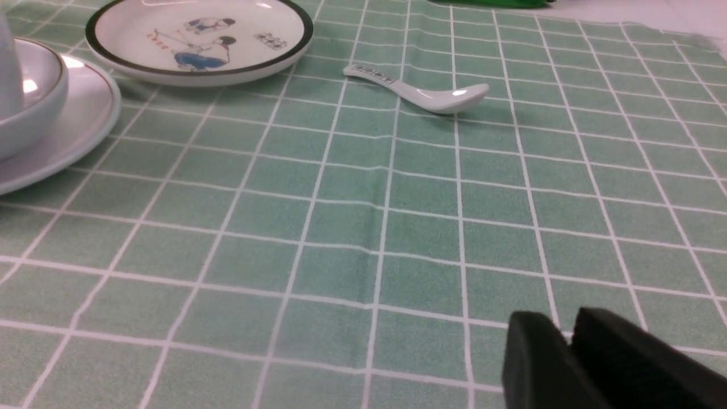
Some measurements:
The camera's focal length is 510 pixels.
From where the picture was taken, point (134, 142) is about 360 millimetres away.
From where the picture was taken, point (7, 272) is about 270 millimetres away.
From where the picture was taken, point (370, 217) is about 324 millimetres away.
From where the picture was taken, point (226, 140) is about 370 millimetres away.
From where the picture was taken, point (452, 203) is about 341 millimetres away.
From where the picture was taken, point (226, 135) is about 375 millimetres away.
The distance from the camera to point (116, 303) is 262 millimetres.
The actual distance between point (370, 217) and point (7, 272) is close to 199 millimetres.
